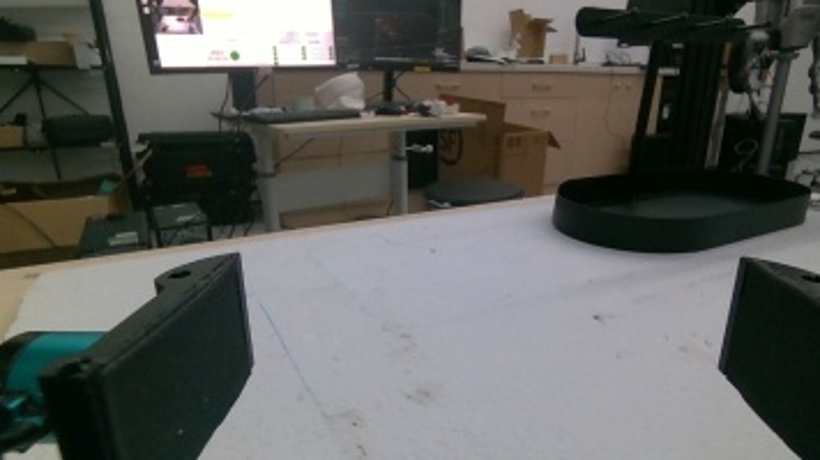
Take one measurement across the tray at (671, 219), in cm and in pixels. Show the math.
True size ~ 25.3 cm
Edges: (553, 211), (805, 211)
Apparent size = 805 - 553 = 252 px
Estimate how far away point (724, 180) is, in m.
0.622
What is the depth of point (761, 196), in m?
0.582
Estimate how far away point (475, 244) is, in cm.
45.4
